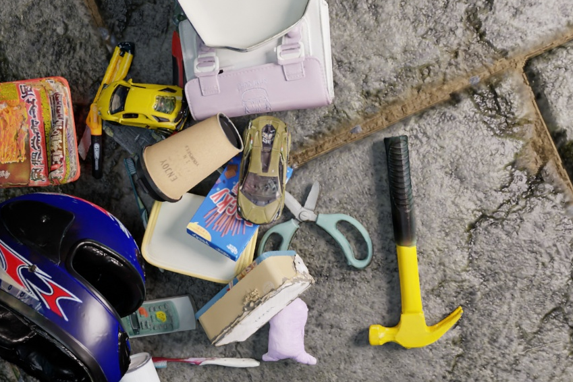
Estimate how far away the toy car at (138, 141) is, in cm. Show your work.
Edges: (102, 126), (166, 136)
True size ≈ 9.9 cm
Size in pixels = √((166 − 102)² + (136 − 126)²) = 65 px
Focal length ≈ 620 px
Depth = focal length × true size ÷ size in pixels = 620 × 9.9 ÷ 65 = 94.4 cm
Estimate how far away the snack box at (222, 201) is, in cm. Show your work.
Edges: (239, 155), (189, 234)
True size ≈ 13.4 cm
Size in pixels = √((239 − 189)² + (234 − 155)²) = 93 px
Depth = focal length × true size ÷ size in pixels = 620 × 13.4 ÷ 93 = 89.3 cm
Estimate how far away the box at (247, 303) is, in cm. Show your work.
Edges: (207, 335), (300, 257)
True size ≈ 17.6 cm
Size in pixels = √((300 − 207)² + (335 − 257)²) = 121 px
Depth = focal length × true size ÷ size in pixels = 620 × 17.6 ÷ 121 = 90.2 cm
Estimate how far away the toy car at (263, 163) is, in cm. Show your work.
Edges: (270, 115), (257, 224)
True size ≈ 15.3 cm
Size in pixels = √((270 − 257)² + (224 − 115)²) = 110 px
Depth = focal length × true size ÷ size in pixels = 620 × 15.3 ÷ 110 = 86.2 cm
